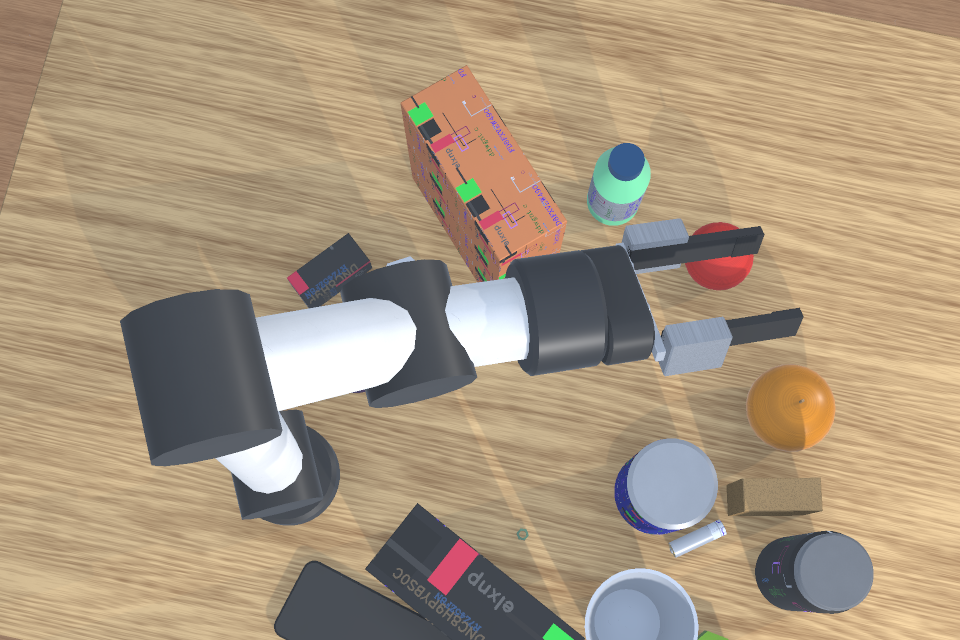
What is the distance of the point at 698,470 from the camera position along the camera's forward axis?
41.13 inches

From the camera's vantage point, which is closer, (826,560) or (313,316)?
(313,316)

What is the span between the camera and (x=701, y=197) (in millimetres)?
1206

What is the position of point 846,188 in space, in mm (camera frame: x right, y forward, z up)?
(344, 1208, 123)

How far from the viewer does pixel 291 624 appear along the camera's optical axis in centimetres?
111.9

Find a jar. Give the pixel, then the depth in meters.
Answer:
(815, 572), 0.989 meters

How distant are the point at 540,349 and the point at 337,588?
442mm

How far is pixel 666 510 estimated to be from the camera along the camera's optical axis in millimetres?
1038

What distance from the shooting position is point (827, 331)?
1180 millimetres

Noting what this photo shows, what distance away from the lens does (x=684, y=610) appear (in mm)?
1046

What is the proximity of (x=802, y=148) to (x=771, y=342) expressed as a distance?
0.190 m

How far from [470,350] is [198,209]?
20.20 inches

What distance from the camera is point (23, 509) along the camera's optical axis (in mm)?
1147

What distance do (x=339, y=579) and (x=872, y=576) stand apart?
448 mm

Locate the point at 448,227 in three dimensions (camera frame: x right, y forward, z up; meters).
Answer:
(-0.029, 1.165, 0.084)

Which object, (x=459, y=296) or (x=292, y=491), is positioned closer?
(x=459, y=296)

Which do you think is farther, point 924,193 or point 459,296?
point 924,193

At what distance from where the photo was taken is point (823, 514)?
114.7 centimetres
